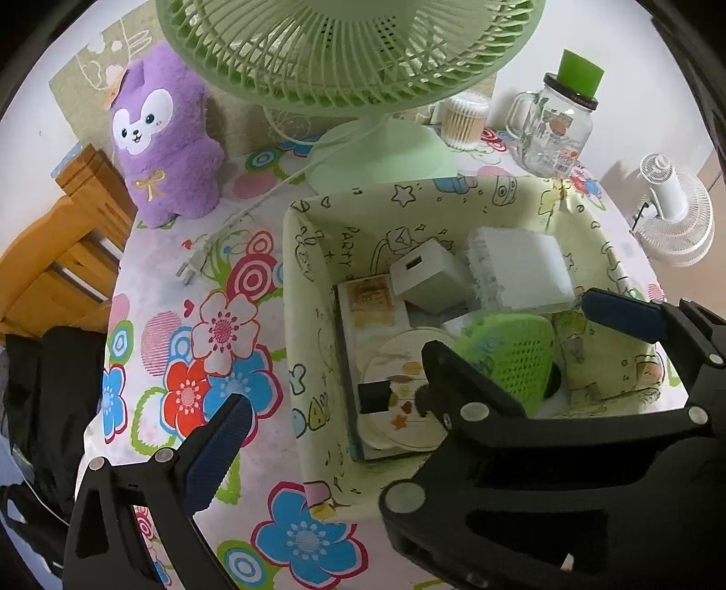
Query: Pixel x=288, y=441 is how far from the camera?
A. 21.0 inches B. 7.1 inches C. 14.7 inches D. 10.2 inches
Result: B. 7.1 inches
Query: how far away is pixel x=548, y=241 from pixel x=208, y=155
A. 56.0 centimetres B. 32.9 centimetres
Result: B. 32.9 centimetres
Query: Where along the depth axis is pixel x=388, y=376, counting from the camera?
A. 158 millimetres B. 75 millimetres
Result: A. 158 millimetres
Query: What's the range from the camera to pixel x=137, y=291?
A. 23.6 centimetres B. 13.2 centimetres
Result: A. 23.6 centimetres
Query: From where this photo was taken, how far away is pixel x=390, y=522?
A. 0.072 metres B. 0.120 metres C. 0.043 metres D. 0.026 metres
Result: C. 0.043 metres
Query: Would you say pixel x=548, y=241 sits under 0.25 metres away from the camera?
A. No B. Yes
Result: B. Yes
